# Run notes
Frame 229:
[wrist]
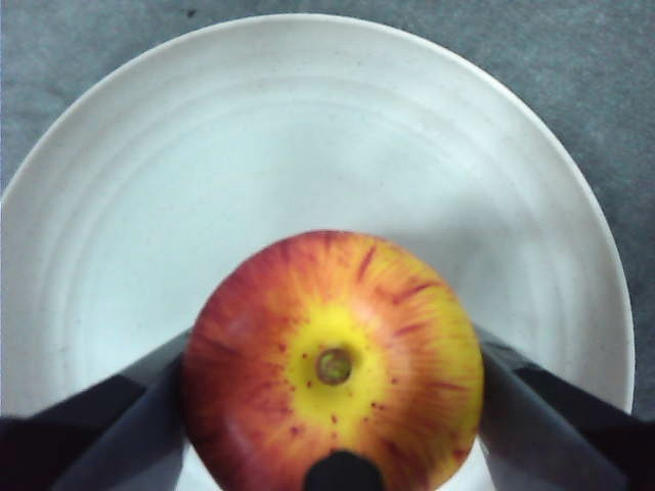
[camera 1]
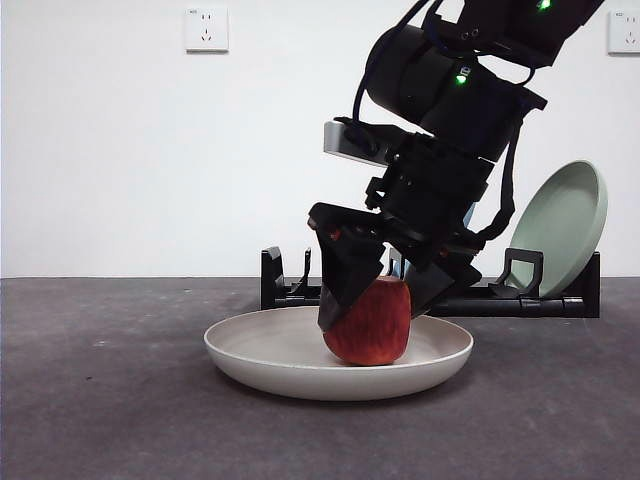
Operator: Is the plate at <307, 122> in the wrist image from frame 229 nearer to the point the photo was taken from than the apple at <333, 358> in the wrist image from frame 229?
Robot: Nope.
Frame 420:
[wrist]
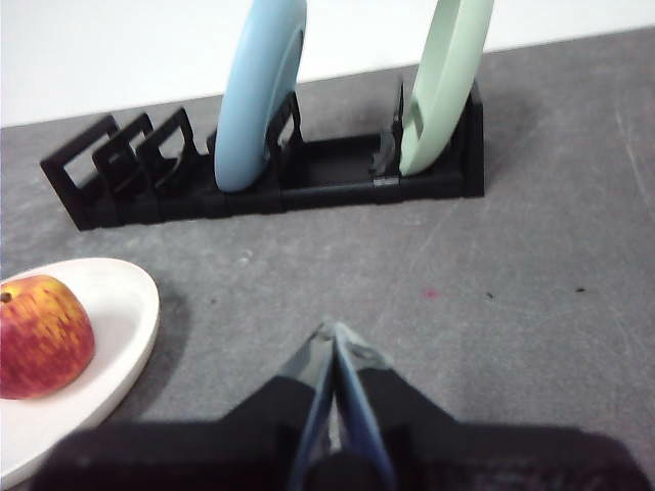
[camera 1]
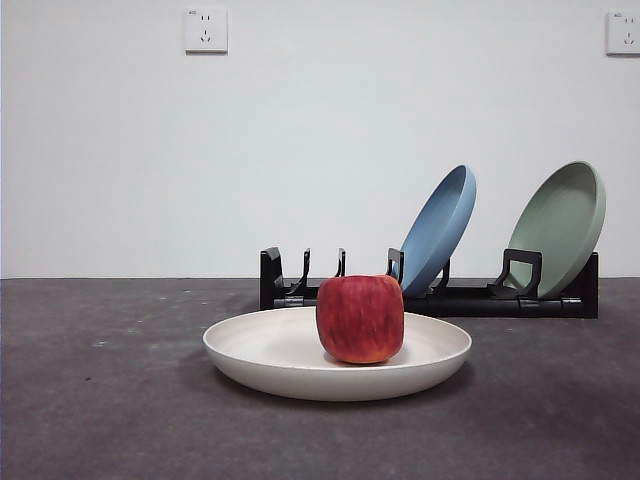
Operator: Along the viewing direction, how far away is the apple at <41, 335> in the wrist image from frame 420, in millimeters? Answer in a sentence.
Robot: From where the picture was taken, the apple at <41, 335> in the wrist image from frame 420 is about 265 mm away.
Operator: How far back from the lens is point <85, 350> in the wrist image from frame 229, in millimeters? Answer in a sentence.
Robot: The image puts point <85, 350> in the wrist image from frame 229 at a depth of 162 mm.
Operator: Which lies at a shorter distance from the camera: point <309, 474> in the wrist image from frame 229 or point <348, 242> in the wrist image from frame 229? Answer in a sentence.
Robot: Between point <348, 242> in the wrist image from frame 229 and point <309, 474> in the wrist image from frame 229, the nearer to the camera turns out to be point <309, 474> in the wrist image from frame 229.
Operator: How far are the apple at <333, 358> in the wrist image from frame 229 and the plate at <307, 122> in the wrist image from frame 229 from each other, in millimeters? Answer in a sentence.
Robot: Taking depth into account, the apple at <333, 358> in the wrist image from frame 229 and the plate at <307, 122> in the wrist image from frame 229 are 104 mm apart.
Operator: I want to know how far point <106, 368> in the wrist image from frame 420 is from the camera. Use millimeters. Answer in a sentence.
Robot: From where the picture was taken, point <106, 368> in the wrist image from frame 420 is about 302 mm away.
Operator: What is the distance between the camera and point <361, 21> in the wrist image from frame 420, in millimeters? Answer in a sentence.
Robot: Seen from the camera, point <361, 21> in the wrist image from frame 420 lies at a depth of 689 mm.
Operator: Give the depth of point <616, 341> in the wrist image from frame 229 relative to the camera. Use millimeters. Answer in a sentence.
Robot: Point <616, 341> in the wrist image from frame 229 is at a depth of 125 mm.
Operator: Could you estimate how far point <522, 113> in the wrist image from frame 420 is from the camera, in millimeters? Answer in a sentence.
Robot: The distance between the lens and point <522, 113> in the wrist image from frame 420 is 502 mm.
